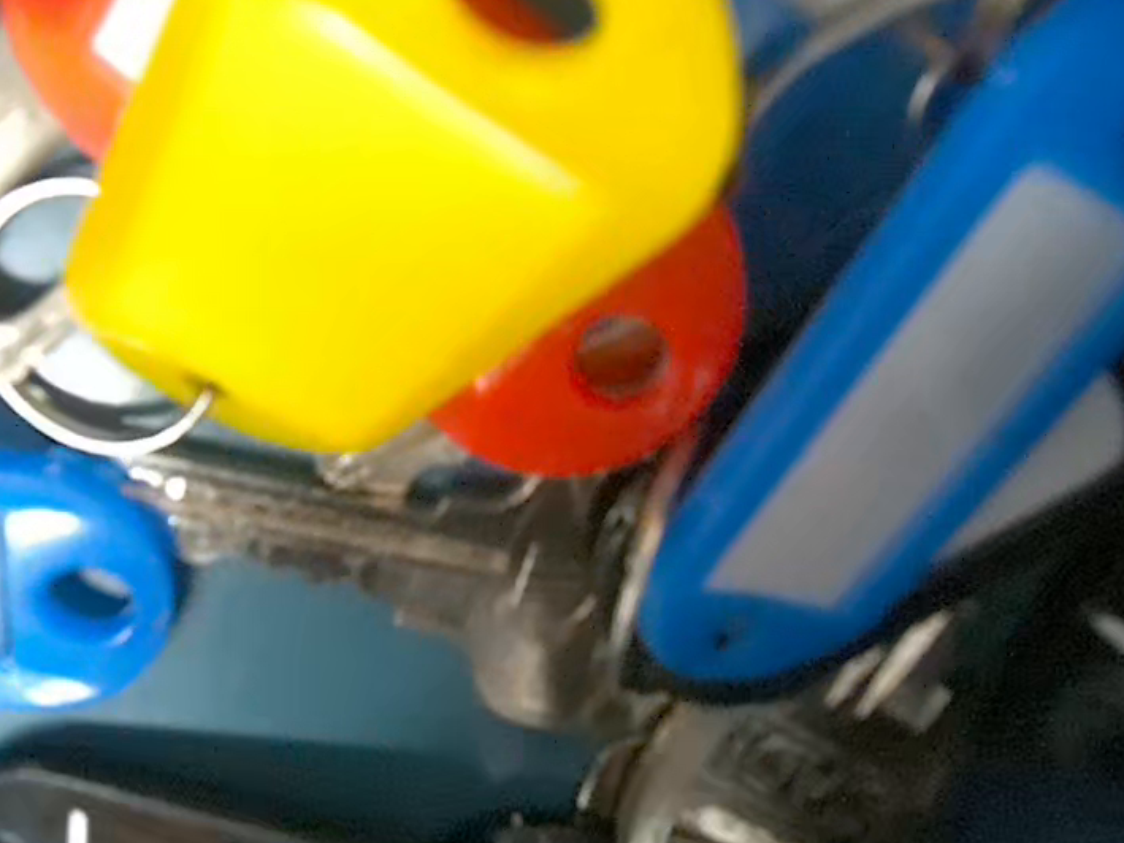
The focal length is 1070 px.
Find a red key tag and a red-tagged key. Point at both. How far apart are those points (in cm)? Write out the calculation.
Red key tag: at (615, 379), depth: about 6.4 cm
Red-tagged key: at (86, 2), depth: about 5.9 cm
Offset in the image plane: about 3.6 cm
Depth offset = 6.4 - 5.9 = 0.5 cm
Total distance = sqrt(offset in the image plane^2 + depth offset^2) = sqrt(3.6^2 + 0.5^2) = 3.6 cm
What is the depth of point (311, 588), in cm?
8.2
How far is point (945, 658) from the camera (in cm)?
8.0
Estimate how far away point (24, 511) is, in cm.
7.3
